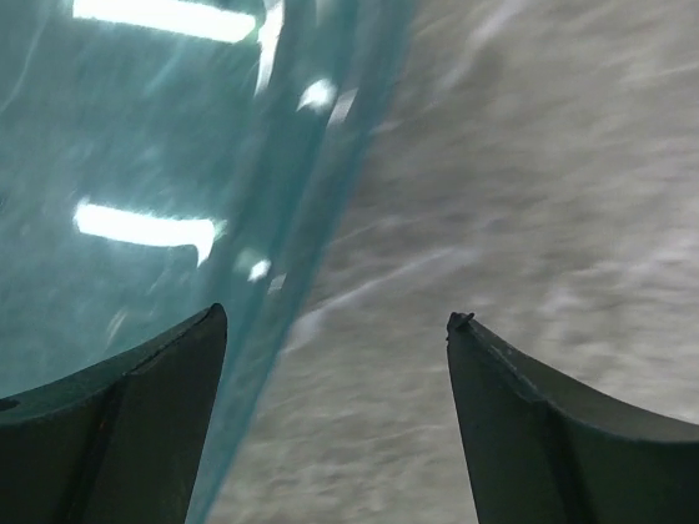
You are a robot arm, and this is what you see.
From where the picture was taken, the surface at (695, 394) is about 30.2cm away.
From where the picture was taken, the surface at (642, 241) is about 25.6cm away.
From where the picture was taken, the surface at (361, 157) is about 22.4cm away.
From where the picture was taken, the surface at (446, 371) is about 27.4cm away.
